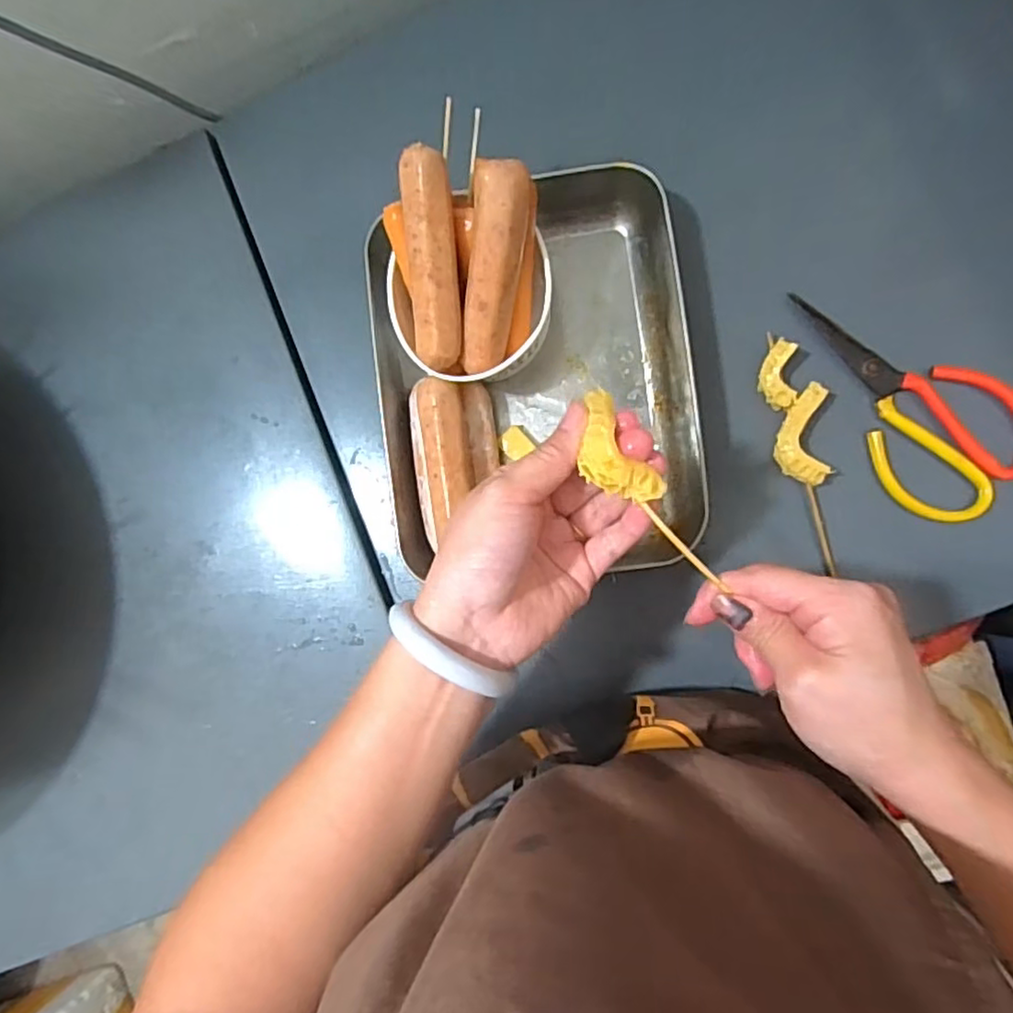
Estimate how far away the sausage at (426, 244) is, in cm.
38.6
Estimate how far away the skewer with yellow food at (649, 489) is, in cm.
30.6
